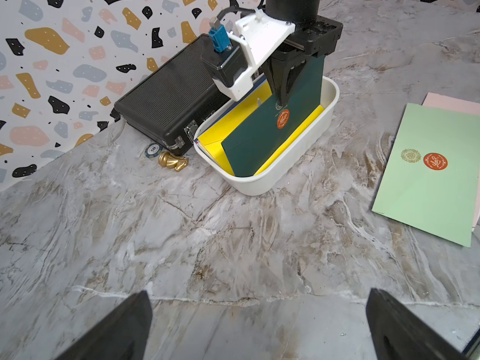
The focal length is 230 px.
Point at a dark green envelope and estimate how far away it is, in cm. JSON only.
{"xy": [257, 137], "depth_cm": 31.9}
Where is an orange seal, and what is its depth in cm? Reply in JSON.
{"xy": [434, 160], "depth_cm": 33.6}
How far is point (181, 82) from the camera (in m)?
0.482
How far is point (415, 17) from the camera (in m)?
0.548
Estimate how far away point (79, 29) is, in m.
0.464
